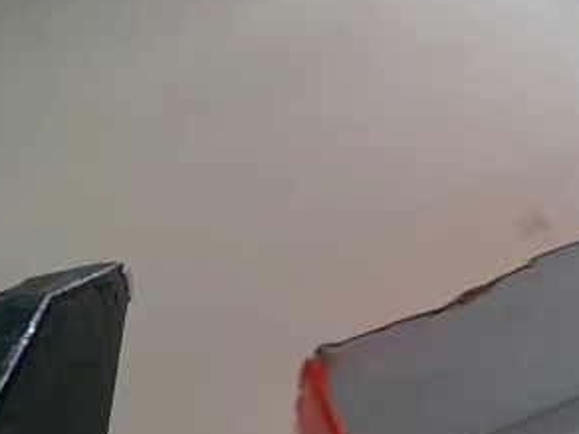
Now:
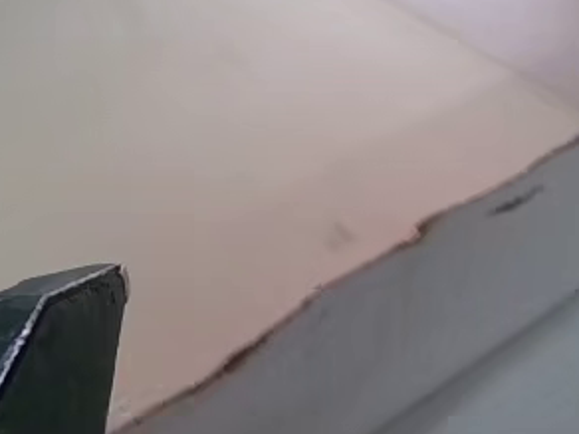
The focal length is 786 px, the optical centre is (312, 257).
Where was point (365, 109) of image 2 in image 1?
[576, 114]
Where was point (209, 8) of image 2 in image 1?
[438, 3]
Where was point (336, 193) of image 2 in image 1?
[539, 185]
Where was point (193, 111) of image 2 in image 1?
[414, 94]
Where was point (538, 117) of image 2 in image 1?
out of view
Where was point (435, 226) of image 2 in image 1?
out of view
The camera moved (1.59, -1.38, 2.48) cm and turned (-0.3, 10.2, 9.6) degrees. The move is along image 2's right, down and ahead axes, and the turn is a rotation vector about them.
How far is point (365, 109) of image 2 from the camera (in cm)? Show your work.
Same point in image 1: (576, 114)
Lens distortion: small
Without the rotation = (576, 114) rotated by (0.3, -10.2, -9.6) degrees = (402, 86)
Shift in x = 402 - 365 = 37 px
Pixels from centre = 402 - 312 = 90 px
Depth = (focal length * move right - pixels from centre * move ahead) / shift = (786 * 1.59 - 90 * 2.48) / 37 = (1249.74 - 223.2) / 37 = 1026.54 / 37 = 27.7 cm
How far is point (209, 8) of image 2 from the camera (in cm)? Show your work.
Same point in image 1: (438, 3)
Lens distortion: small
Without the rotation = (438, 3) rotated by (0.3, -10.2, -9.6) degrees = (254, -5)
Shift in x = 254 - 209 = 45 px
Pixels from centre = 254 - 312 = -58 px
Depth = (focal length * move right - pixels from centre * move ahead) / shift = (786 * 1.59 - (-58) * 2.48) / 45 = (1249.74 - (-143.84)) / 45 = 1393.58 / 45 = 31.0 cm
